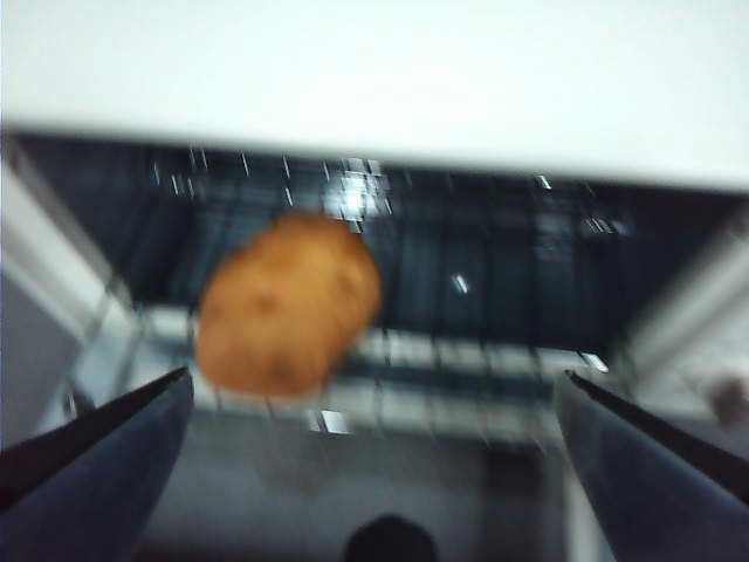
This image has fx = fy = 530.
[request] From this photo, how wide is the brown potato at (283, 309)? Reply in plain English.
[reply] Edge to edge, the brown potato at (283, 309) spans 3.1 inches.
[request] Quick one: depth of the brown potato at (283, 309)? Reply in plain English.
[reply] Measured from the camera, the brown potato at (283, 309) is 7.5 inches away.
